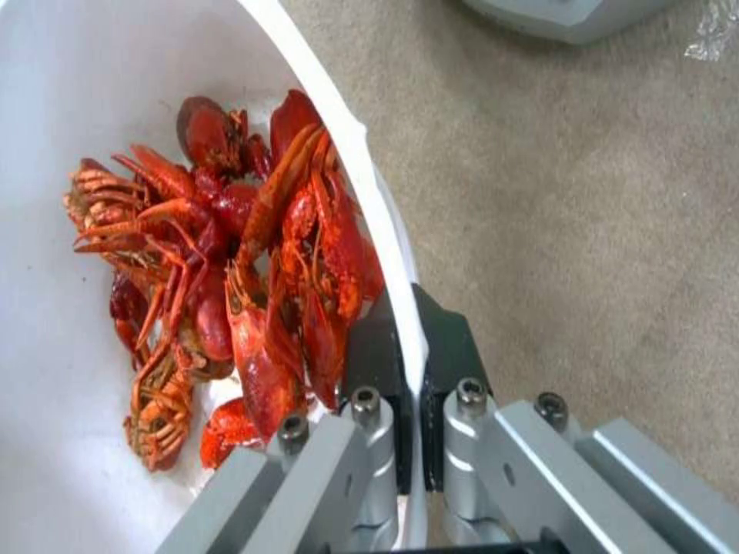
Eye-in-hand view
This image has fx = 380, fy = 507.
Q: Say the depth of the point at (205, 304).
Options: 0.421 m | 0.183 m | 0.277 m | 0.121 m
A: 0.183 m
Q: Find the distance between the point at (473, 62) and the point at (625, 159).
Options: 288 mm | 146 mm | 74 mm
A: 288 mm
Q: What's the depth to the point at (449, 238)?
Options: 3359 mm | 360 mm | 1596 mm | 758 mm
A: 758 mm
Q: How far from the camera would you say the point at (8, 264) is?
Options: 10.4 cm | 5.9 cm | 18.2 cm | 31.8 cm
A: 18.2 cm
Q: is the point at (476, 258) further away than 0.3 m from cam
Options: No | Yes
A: Yes
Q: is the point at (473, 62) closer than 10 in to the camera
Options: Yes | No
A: No
